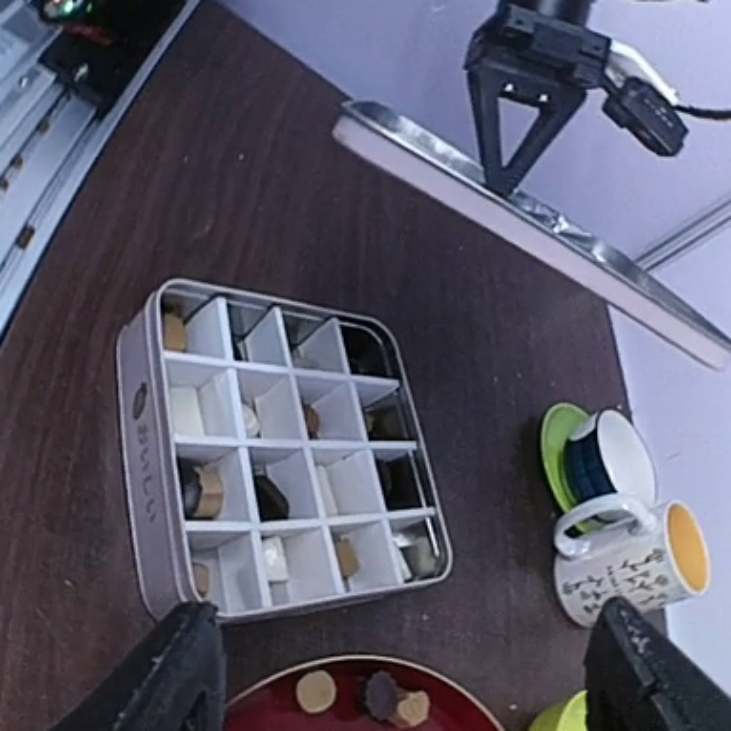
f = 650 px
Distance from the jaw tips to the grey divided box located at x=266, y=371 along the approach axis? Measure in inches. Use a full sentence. Along where the gripper points, the separation between its tips and the grey divided box located at x=266, y=371 is 9.9 in.
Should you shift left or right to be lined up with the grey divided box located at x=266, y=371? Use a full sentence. Aligning the TCP with the grey divided box located at x=266, y=371 requires a shift to the left.
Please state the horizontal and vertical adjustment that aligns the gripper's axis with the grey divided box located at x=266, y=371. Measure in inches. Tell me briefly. Move the gripper 2.9 in left and 4.0 in down.
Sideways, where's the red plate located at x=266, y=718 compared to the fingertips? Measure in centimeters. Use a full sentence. The TCP must translate sideways to align with the red plate located at x=266, y=718, by 7.1 cm left.
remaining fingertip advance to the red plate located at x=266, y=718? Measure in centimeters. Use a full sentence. Looking down the gripper's axis, the fingertips are behind the red plate located at x=266, y=718 by 11.3 cm.
